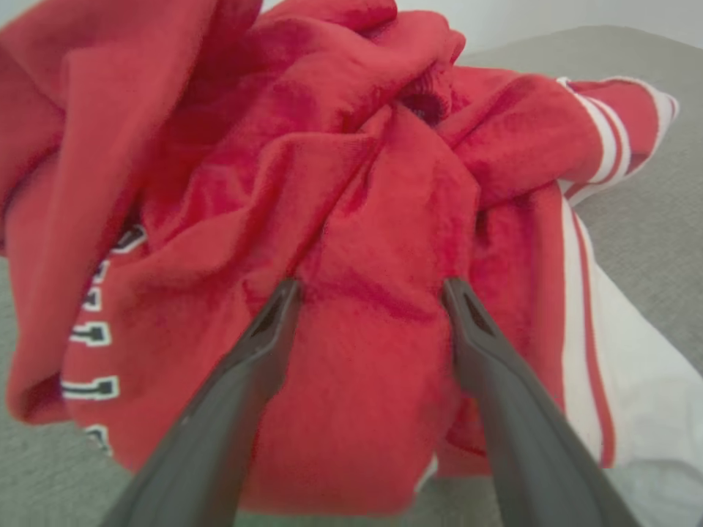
<question>What distance is pixel (649, 180) from the camera at?</question>
<answer>7.2 inches</answer>
<question>Seen from the camera, which is farther off, pixel (617, 289) or pixel (548, 292)?</question>
<answer>Pixel (617, 289)</answer>
<question>Do you think pixel (621, 116) or pixel (15, 471) is closer to the camera?</question>
<answer>Pixel (15, 471)</answer>
<question>From the camera, how far is pixel (523, 88)?</question>
<answer>4.9 inches</answer>
<question>I need the actual distance from pixel (471, 93) to pixel (523, 88), not the on-screen one.</question>
<answer>0.8 inches</answer>
<question>If I'm looking through this camera, how far away is pixel (471, 93)?</question>
<answer>5.4 inches</answer>
